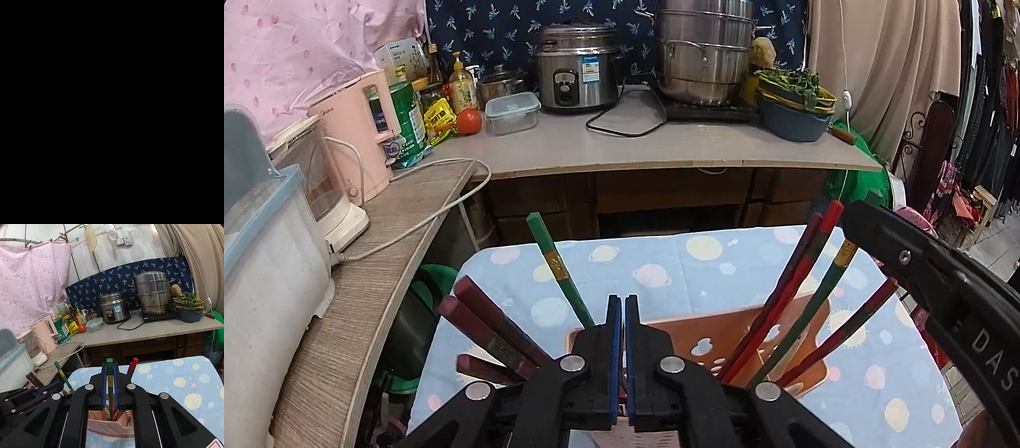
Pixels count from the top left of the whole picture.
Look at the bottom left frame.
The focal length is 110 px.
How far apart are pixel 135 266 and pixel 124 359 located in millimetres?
911

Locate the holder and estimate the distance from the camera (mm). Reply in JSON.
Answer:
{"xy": [110, 425], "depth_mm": 147}

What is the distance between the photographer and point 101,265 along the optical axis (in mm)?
1057

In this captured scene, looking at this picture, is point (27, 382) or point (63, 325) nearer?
point (27, 382)

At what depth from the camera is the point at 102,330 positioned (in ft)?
2.886

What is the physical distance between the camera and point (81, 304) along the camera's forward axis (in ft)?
4.104

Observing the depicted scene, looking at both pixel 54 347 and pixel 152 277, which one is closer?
pixel 152 277

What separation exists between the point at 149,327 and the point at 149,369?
372 mm

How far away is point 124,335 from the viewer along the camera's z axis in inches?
26.96

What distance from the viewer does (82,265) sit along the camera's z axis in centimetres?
108.4

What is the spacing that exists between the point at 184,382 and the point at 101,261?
1334mm

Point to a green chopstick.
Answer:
(110, 382)

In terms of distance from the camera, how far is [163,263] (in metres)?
0.820

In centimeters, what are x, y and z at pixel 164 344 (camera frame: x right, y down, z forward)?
(37.4, 5.6, 70.3)

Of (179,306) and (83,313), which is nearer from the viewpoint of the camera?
(179,306)

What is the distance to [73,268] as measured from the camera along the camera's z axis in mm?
1117

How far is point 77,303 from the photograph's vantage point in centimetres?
124.7

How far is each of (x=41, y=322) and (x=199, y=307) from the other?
1.076m

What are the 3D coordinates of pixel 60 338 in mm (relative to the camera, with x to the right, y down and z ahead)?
(-434, 21, 824)
